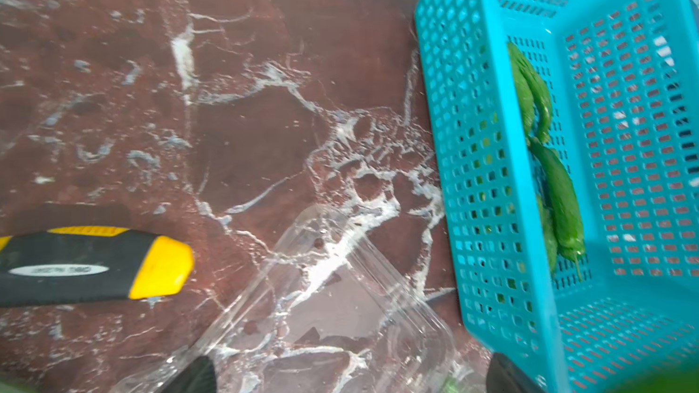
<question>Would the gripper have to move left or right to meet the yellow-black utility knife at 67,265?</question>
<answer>That's left.</answer>
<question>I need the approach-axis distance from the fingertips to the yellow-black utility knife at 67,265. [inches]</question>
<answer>2.4 inches along the approach axis.</answer>
